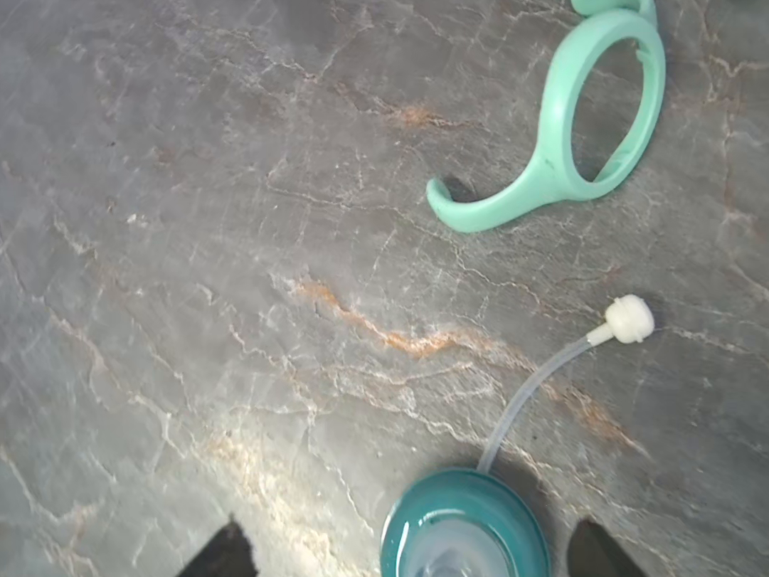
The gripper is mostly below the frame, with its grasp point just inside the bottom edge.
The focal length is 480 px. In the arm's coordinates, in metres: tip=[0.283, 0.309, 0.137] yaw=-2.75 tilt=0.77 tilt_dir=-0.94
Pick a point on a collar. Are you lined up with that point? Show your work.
Collar: at (463, 571)
Spot straight below the gripper: (463, 495)
Offset right in the picture ≈ -0.001 m
Offset up in the picture ≈ -0.026 m
Picture right, in the arm's axes = (cos(yaw), sin(yaw)) = (cos(-2.75), sin(-2.75)) = (-0.924, -0.382)
Picture up, in the arm's axes = (-sin(yaw), cos(yaw)) = (0.382, -0.924)
Move = offset right * picture right + offset up * picture up = -0.001 * (-0.924, -0.382) + (-0.026) * (0.382, -0.924) = (-0.009, 0.024) m
New position = tip + move = (0.283, 0.309) + (-0.009, 0.024) = (0.274, 0.333) m
Distance to move = sqrt((-0.009)^2 + 0.024^2) = 0.026 m
Lined up (within 0.02 m)? 0.026 >= 0.02, so no
